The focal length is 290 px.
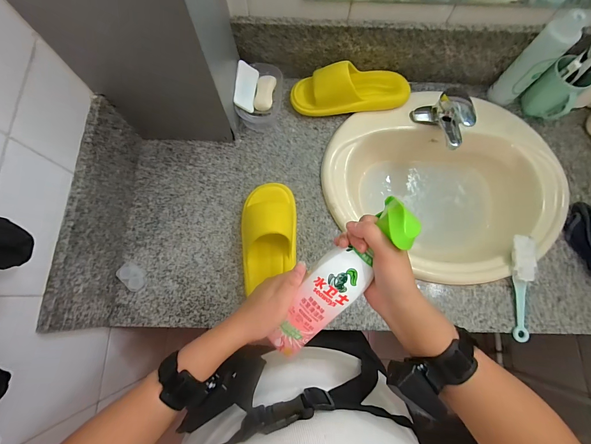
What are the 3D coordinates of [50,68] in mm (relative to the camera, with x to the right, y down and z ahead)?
(-374, -234, 440)

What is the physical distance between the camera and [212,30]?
48.3cm

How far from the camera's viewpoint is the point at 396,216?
304 millimetres

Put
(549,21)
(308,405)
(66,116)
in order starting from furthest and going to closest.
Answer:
(549,21) → (66,116) → (308,405)

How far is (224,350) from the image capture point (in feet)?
1.073

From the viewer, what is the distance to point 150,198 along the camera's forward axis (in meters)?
0.637

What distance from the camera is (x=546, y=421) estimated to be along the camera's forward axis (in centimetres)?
27.9

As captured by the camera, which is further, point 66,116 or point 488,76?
point 488,76

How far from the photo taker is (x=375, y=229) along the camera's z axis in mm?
309

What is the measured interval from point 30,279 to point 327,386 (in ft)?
1.445

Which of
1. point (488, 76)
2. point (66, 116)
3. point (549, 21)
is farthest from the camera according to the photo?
point (488, 76)

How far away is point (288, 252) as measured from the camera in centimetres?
57.4

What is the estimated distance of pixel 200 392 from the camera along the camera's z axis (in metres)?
0.332

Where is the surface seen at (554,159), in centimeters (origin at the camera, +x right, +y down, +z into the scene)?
(56.8, -13.6, 63.4)

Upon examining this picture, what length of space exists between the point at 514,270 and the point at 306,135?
20.42 inches

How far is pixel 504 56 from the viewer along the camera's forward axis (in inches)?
25.17

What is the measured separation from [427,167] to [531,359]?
0.916 m

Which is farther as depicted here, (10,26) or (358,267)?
(10,26)

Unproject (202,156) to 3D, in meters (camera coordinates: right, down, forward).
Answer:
(-0.214, -0.151, 0.668)

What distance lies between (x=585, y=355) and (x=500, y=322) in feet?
2.601

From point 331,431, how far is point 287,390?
0.073 m

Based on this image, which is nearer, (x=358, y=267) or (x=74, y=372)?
(x=358, y=267)

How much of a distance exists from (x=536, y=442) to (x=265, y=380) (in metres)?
0.285
